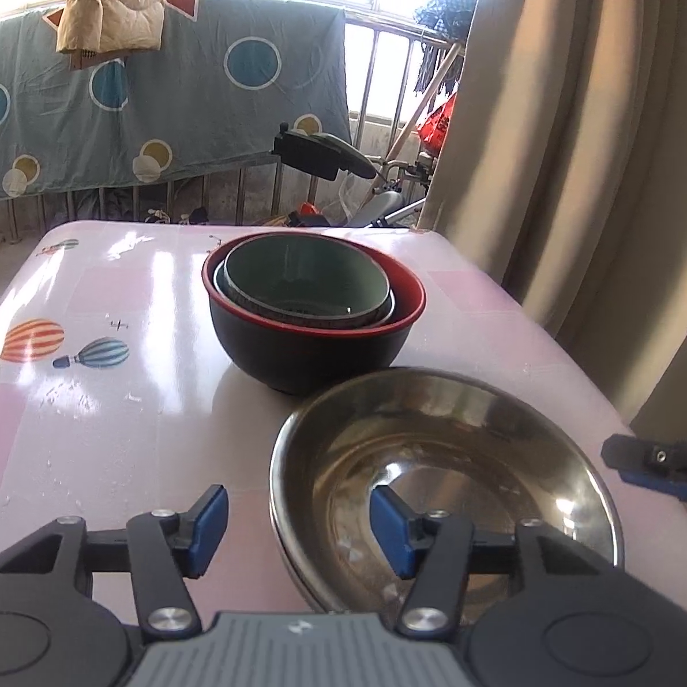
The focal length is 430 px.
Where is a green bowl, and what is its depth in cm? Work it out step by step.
Location: (306, 280)
Endpoints: (222, 270), (389, 289)
Apparent size = sqrt((389 - 222)**2 + (289 - 270)**2) = 168 px
Actual size ~ 11.9 cm
Depth = focal length * actual size / apparent size = 430 * 11.9 / 168 = 30.5 cm
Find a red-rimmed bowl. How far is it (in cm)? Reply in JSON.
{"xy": [296, 360], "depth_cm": 26.5}
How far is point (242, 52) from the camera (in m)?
1.261
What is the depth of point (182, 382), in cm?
31.9
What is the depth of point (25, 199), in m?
1.518
